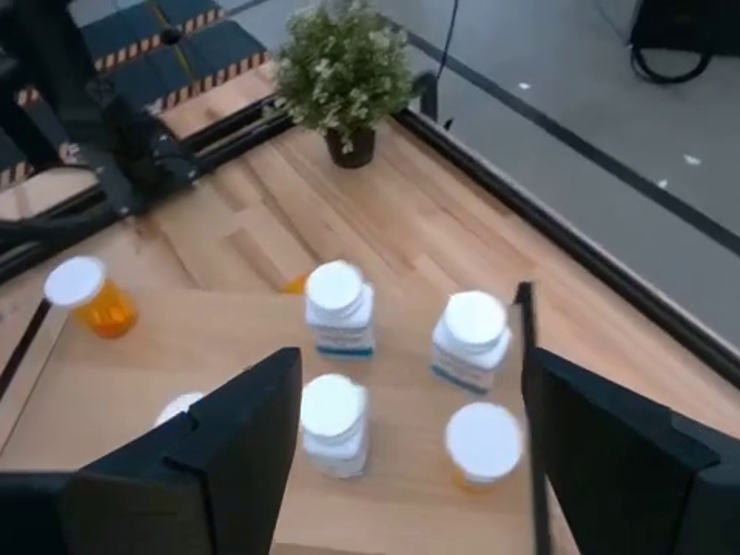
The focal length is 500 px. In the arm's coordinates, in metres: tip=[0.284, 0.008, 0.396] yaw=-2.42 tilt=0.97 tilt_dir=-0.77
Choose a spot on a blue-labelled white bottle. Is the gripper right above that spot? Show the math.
Blue-labelled white bottle: pixel (338, 292)
Spot straight below the gripper: (435, 537)
Error right in the image ≈ -0.055 m
Error up in the image ≈ 0.142 m
Image right, in the arm's axes = (cos(yaw), sin(yaw)) = (cos(-2.42), sin(-2.42)) = (-0.751, -0.661)
Image up, in the arm's axes = (-sin(yaw), cos(yaw)) = (0.661, -0.751)
Move = error right · image right + error up · image up = -0.055 · (-0.751, -0.661) + 0.142 · (0.661, -0.751) = (0.135, -0.070) m
New position = tip + move = (0.284, 0.008) + (0.135, -0.070) = (0.419, -0.062) m
Length of the move = √(0.135² + (-0.070)²) = 0.152 m
Lined up (within 0.02 m)? 0.152 ≥ 0.02, so no
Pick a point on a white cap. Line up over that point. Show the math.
White cap: pixel (483, 429)
Spot straight below the gripper: (435, 537)
Error right in the image ≈ 0.033 m
Error up in the image ≈ 0.050 m
Image right, in the arm's axes = (cos(yaw), sin(yaw)) = (cos(-2.42), sin(-2.42)) = (-0.751, -0.661)
Image up, in the arm's axes = (-sin(yaw), cos(yaw)) = (0.661, -0.751)
Move = error right · image right + error up · image up = 0.033 · (-0.751, -0.661) + 0.050 · (0.661, -0.751) = (0.008, -0.059) m
New position = tip + move = (0.284, 0.008) + (0.008, -0.059) = (0.292, -0.051) m
Length of the move = √(0.008² + (-0.059)²) = 0.060 m
Lined up before moving (within 0.02 m)? 0.060 ≥ 0.02, so no
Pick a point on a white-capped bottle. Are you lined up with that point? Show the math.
White-capped bottle: pixel (335, 398)
Spot straight below the gripper: (435, 537)
Error right in the image ≈ -0.054 m
Error up in the image ≈ 0.065 m
Image right, in the arm's axes = (cos(yaw), sin(yaw)) = (cos(-2.42), sin(-2.42)) = (-0.751, -0.661)
Image up, in the arm's axes = (-sin(yaw), cos(yaw)) = (0.661, -0.751)
Move = error right · image right + error up · image up = -0.054 · (-0.751, -0.661) + 0.065 · (0.661, -0.751) = (0.084, -0.013) m
New position = tip + move = (0.284, 0.008) + (0.084, -0.013) = (0.368, -0.005) m
Length of the move = √(0.084² + (-0.013)²) = 0.085 m
Lined up (within 0.02 m)? 0.085 ≥ 0.02, so no
